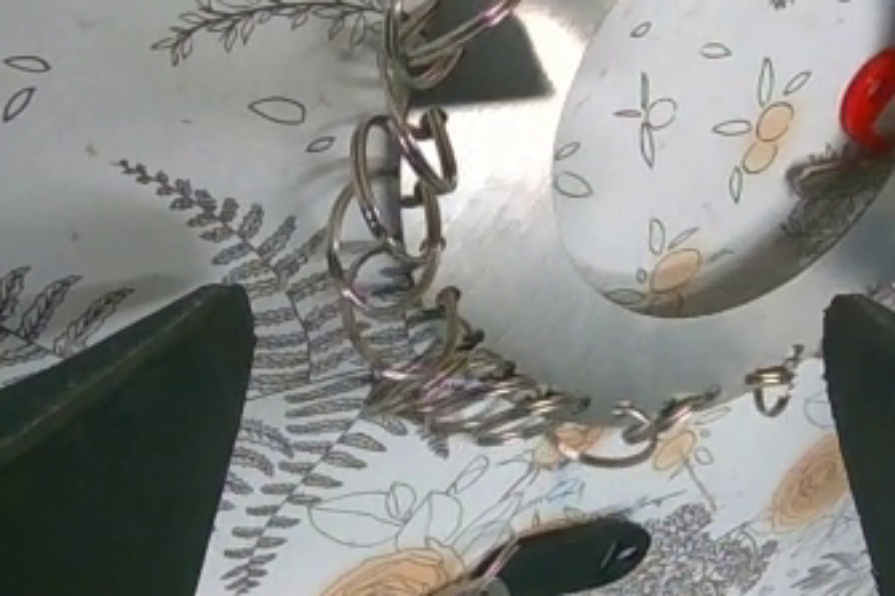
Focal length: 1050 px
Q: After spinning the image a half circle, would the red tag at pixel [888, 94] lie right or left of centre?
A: Left
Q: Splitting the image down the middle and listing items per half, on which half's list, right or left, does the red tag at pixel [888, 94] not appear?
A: Left
